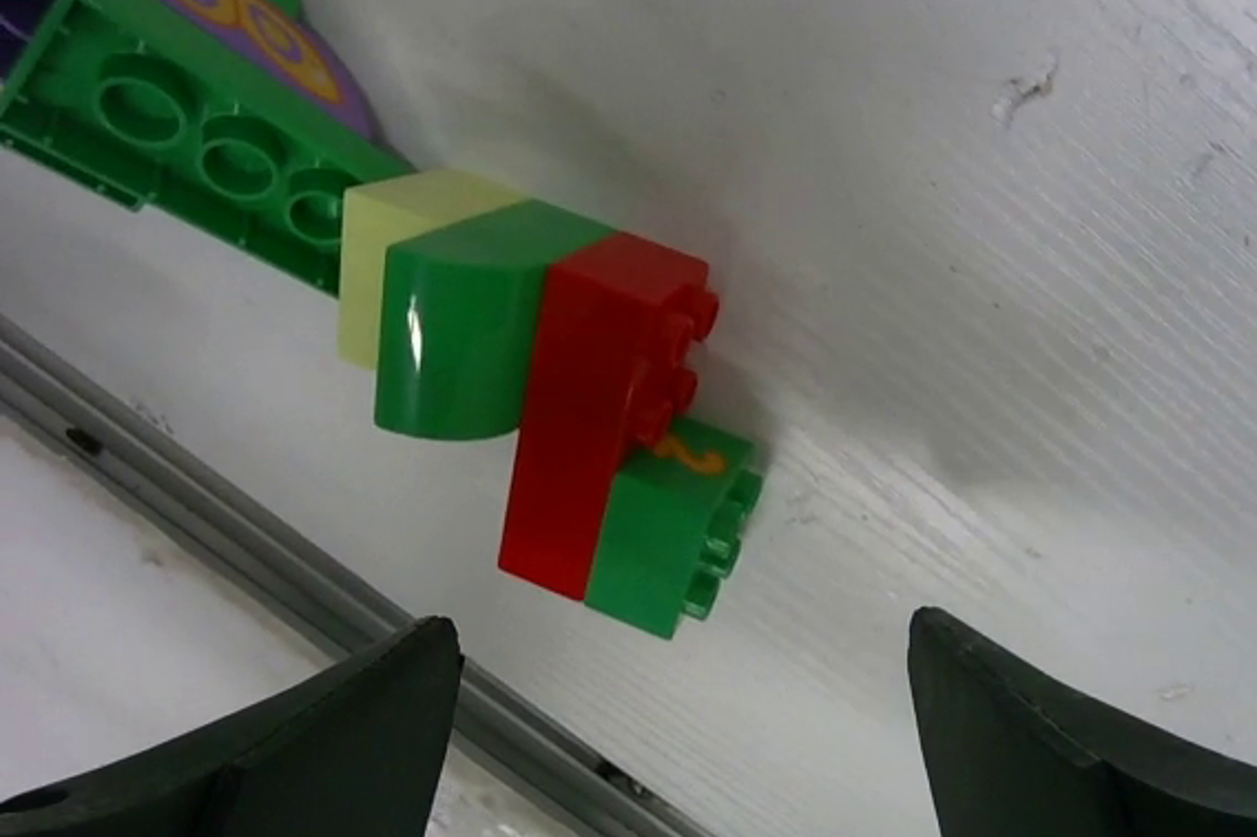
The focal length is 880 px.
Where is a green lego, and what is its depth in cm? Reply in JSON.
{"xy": [687, 494], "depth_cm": 15.7}
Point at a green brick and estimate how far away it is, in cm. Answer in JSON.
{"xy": [125, 100], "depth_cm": 14.5}
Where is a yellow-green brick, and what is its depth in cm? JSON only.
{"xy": [406, 207], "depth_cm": 14.6}
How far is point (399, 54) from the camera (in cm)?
16.3
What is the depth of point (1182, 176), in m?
0.14
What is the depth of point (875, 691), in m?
0.20
